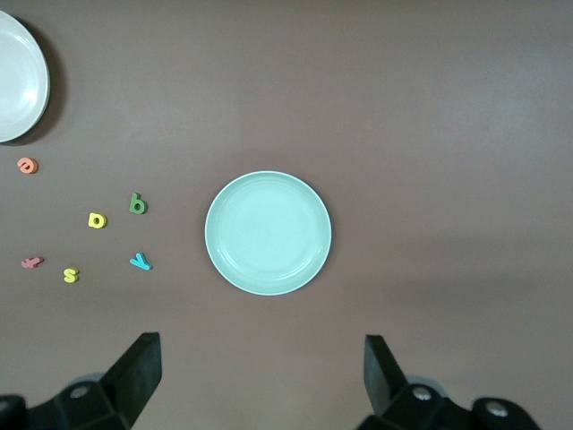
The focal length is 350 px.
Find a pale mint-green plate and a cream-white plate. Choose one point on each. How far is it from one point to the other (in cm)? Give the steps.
Pale mint-green plate: at (267, 224), depth ≈ 56.0 cm
Cream-white plate: at (24, 78), depth ≈ 53.6 cm
Difference across the image ≈ 44.1 cm
Depth difference = 56.0 - 53.6 = 2.4 cm
Straight-line distance = √(difference across the image² + depth difference²) = √(44.1² + 2.4²) = 44.2 cm
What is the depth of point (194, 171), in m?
0.558
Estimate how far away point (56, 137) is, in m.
0.560
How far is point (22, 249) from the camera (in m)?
0.590
